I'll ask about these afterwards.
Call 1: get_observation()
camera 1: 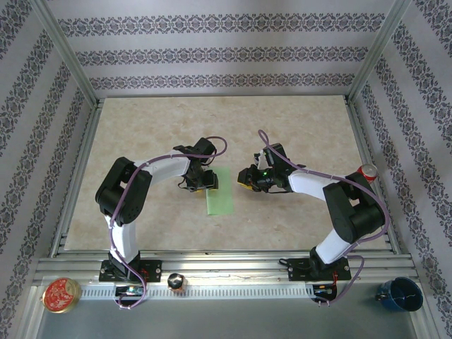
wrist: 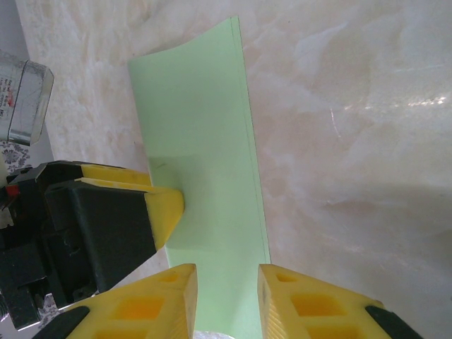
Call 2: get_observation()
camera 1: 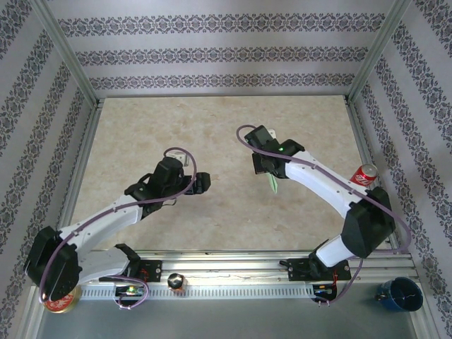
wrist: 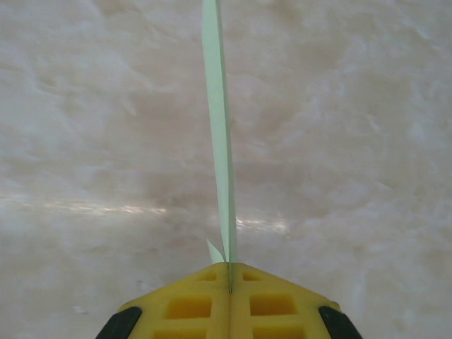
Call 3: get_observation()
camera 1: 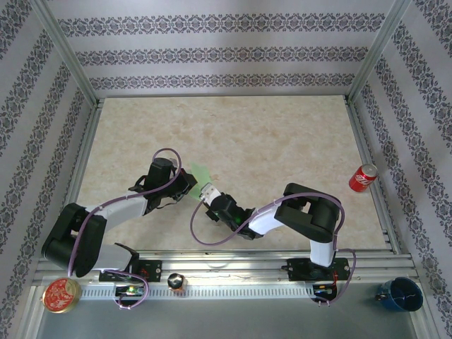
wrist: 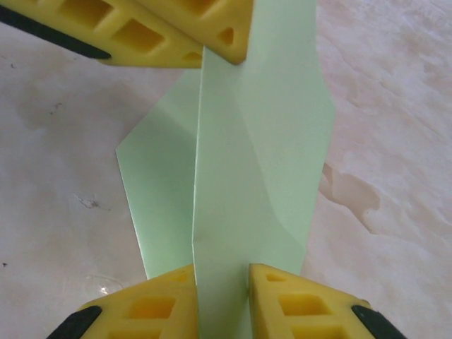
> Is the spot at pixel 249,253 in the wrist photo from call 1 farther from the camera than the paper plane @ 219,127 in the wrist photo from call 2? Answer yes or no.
no
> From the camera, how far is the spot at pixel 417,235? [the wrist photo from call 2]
~27 centimetres
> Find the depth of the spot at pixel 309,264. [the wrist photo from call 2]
~25 centimetres
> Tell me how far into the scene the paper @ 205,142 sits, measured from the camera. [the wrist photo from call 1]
~17 centimetres
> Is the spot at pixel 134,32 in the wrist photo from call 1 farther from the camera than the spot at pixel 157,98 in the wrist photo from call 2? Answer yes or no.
no
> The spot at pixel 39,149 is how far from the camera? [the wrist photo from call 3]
~12 centimetres
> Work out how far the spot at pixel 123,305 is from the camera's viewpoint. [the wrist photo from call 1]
~7 centimetres
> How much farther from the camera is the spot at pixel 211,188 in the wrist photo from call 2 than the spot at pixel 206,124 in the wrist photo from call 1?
8 centimetres
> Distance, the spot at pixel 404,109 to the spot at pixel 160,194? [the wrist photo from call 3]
~19 centimetres
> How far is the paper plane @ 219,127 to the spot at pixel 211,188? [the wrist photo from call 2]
~5 centimetres
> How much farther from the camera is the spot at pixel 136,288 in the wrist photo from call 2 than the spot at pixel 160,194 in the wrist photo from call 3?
10 centimetres
